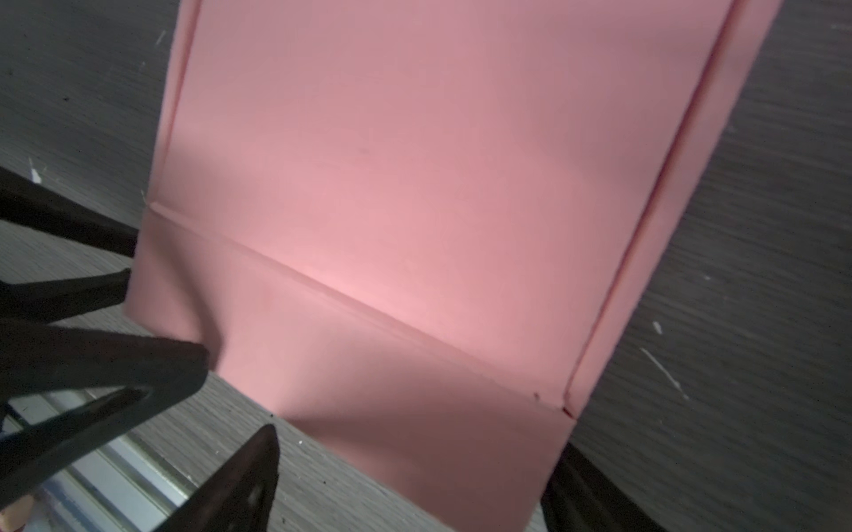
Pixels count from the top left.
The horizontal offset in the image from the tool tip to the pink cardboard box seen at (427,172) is 0.3 cm to the right.
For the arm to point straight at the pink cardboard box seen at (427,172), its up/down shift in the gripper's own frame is 7.5 cm up.
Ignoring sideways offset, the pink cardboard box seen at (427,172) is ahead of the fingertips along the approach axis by 1.3 cm.
